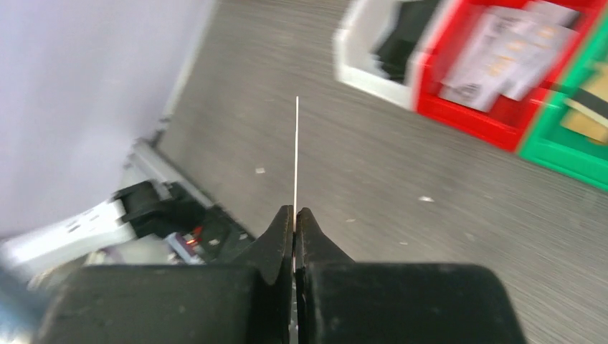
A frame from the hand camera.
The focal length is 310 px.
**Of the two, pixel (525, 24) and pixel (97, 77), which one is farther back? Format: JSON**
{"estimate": "pixel (97, 77)"}

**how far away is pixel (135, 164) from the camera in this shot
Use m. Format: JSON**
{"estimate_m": 0.774}

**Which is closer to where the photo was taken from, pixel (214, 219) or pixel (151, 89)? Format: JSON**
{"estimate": "pixel (214, 219)"}

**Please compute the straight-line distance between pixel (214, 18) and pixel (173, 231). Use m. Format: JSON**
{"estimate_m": 0.459}

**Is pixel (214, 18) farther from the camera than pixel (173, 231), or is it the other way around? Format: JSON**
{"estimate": "pixel (214, 18)"}

